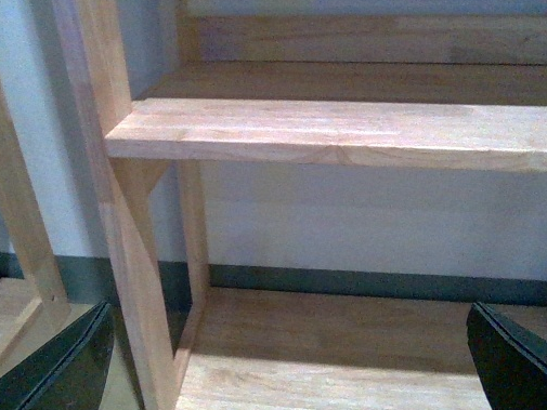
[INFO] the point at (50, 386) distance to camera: 2.8 inches
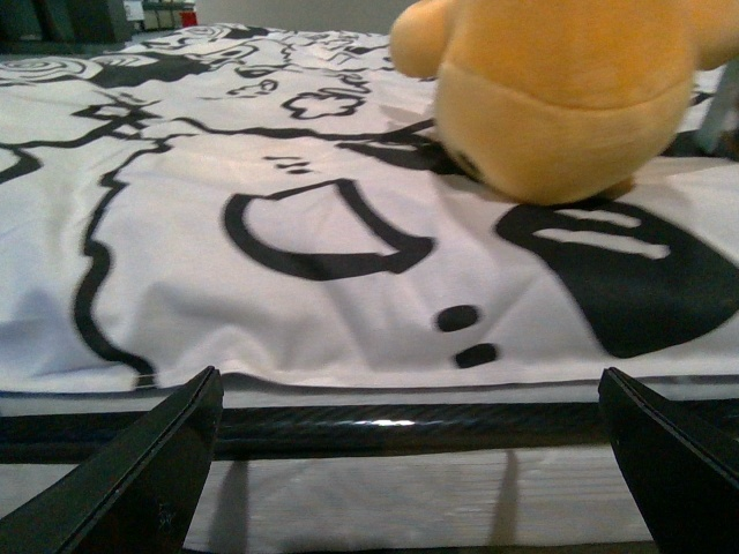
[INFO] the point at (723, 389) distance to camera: 6.1 inches
